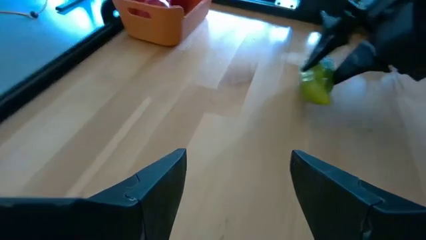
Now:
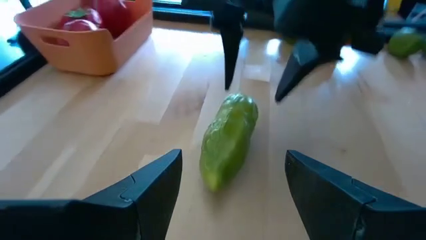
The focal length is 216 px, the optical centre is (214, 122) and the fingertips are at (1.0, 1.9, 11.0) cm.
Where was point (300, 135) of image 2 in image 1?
[329, 117]
